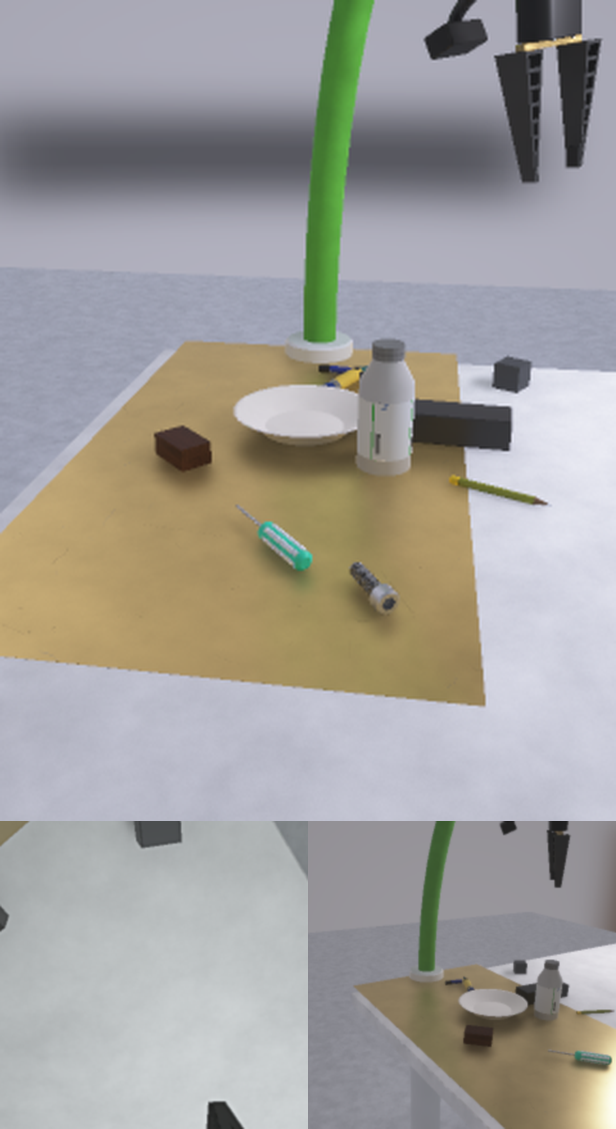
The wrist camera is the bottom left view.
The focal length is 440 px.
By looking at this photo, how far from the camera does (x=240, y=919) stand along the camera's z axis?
1.367ft

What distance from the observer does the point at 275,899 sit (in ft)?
1.355

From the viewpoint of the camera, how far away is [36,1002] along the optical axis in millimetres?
421

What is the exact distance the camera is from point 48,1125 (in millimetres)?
499

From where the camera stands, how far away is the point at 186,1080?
502mm
